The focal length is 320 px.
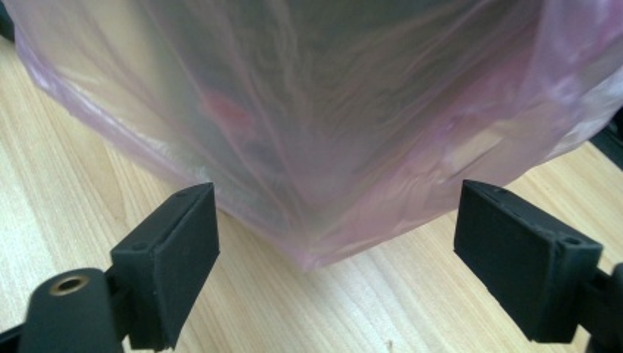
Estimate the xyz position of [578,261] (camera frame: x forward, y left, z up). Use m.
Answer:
(0.062, -0.052, -0.016)

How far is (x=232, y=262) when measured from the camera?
0.665 ft

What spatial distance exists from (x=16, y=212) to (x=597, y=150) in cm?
55.8

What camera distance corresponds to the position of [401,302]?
0.221 meters

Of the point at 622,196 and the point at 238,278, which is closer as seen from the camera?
the point at 238,278

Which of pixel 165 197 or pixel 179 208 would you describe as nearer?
pixel 179 208

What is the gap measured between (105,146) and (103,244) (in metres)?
0.071

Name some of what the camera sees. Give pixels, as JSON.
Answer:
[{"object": "pink film", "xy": [316, 125]}]

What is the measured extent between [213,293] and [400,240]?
5.48 inches

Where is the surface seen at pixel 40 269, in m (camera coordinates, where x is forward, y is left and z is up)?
(0.173, 0.147, -0.051)

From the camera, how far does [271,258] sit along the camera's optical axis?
8.31 inches

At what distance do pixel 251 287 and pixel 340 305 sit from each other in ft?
0.192

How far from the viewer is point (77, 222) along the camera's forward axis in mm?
189

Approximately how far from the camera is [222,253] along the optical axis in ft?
0.669

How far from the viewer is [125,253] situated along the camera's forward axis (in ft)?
0.197

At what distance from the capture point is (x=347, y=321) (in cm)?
20.4

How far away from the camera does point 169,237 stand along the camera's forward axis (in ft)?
0.221
